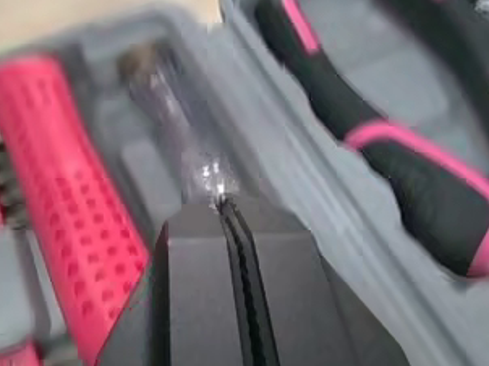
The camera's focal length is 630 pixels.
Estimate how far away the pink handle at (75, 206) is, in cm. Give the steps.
Actual size ≈ 2.1 cm
Edges: (33, 222), (115, 192)
Apparent size = sqrt((115 - 33)^2 + (222 - 192)^2) = 87 px
Distance from the camera = focal length * actual size / apparent size = 630 * 2.1 / 87 = 15.2 cm
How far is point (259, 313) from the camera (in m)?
0.066
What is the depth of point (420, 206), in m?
0.141
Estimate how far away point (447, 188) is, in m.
0.141
